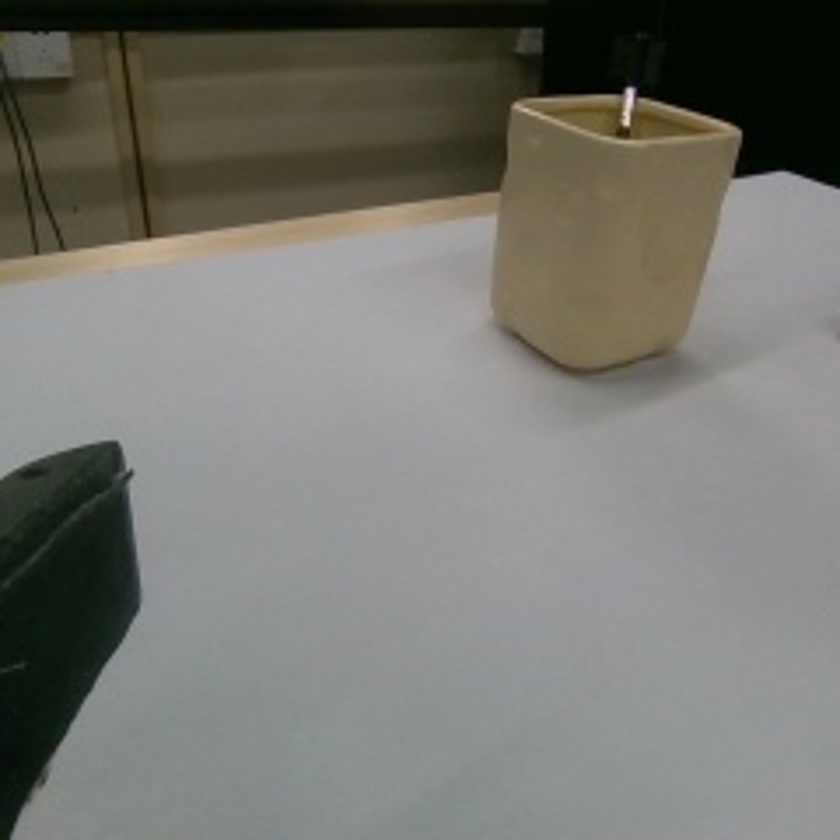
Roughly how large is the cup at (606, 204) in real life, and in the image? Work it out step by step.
Physical size ~ 14.2 cm
Edge pixels: (566, 369), (636, 87)
Apparent size = sqrt((636 - 566)**2 + (369 - 87)**2) = 291 px
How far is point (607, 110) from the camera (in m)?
0.370
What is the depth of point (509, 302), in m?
0.374
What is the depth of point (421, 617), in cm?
23.0
